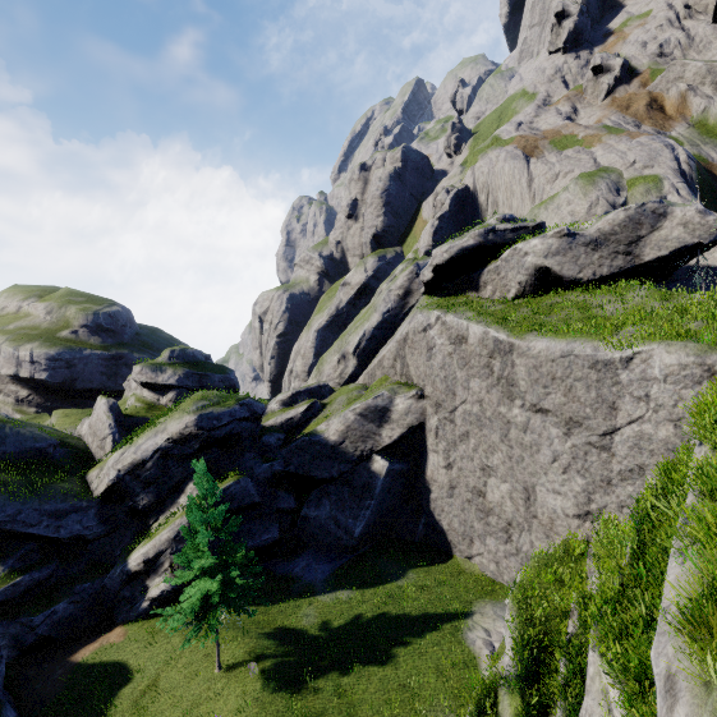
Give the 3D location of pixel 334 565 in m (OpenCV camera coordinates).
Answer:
(-1.72, 15.20, 30.75)

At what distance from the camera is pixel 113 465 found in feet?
90.6

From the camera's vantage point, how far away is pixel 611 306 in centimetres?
2319

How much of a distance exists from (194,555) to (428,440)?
17.5 m

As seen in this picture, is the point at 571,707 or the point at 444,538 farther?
the point at 444,538

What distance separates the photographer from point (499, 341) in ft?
77.8

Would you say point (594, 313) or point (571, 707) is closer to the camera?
point (571, 707)

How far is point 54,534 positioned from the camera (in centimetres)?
2648

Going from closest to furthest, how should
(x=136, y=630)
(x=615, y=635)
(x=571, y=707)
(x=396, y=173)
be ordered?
1. (x=615, y=635)
2. (x=571, y=707)
3. (x=136, y=630)
4. (x=396, y=173)

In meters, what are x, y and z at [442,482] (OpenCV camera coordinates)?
(6.42, 9.26, 30.94)

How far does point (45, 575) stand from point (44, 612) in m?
2.44

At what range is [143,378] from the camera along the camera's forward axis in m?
36.2

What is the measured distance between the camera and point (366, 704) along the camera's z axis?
61.4 feet

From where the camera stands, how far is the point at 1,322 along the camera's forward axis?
53.3m

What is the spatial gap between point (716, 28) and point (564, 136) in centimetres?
3017

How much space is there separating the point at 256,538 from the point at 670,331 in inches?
1064

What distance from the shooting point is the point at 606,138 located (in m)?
45.6

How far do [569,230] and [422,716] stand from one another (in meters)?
27.5

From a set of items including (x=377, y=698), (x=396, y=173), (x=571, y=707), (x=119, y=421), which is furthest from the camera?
(x=396, y=173)

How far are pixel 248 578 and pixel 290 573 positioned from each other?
3016 mm

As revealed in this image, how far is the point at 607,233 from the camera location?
86.5 feet

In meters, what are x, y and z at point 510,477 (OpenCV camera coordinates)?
(8.86, 6.83, 23.69)

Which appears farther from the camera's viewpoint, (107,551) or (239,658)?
(107,551)
